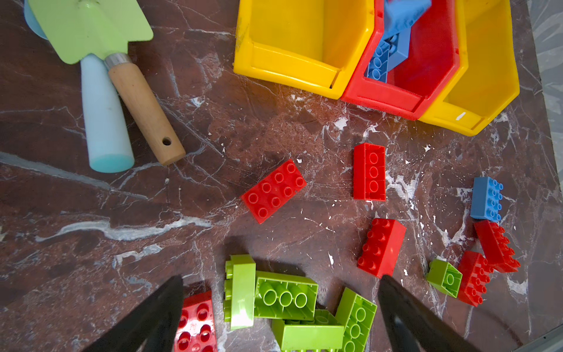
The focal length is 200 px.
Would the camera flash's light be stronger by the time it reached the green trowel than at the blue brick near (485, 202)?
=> yes
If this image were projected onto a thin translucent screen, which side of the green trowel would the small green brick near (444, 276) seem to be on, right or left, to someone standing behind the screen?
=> left
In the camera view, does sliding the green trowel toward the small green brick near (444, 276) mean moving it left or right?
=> right
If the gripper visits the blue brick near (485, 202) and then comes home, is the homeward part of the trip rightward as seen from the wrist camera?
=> no
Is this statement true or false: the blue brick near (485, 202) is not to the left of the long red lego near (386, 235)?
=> true
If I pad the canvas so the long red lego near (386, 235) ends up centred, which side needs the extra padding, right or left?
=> right
